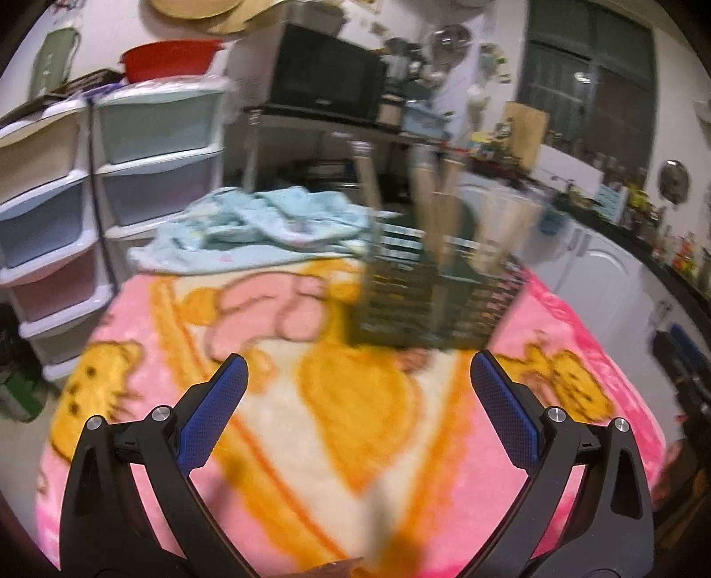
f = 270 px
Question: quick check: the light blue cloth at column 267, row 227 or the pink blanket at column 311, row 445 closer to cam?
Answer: the pink blanket

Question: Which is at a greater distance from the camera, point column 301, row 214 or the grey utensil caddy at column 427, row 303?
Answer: point column 301, row 214

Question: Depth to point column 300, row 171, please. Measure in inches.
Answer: 37.4in

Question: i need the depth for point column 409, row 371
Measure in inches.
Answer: 10.6in

